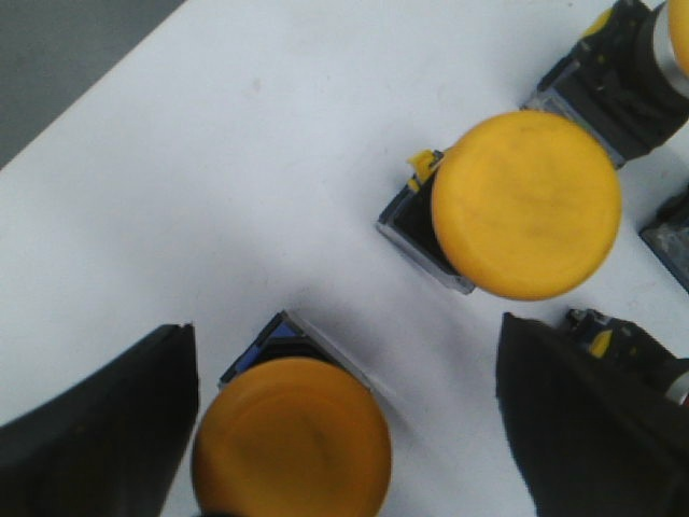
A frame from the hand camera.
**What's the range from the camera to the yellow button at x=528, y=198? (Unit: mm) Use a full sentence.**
The camera is separated from the yellow button at x=528, y=198 by 105 millimetres.

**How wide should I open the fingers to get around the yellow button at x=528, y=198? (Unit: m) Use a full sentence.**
The width across the yellow button at x=528, y=198 works out to 0.04 metres.

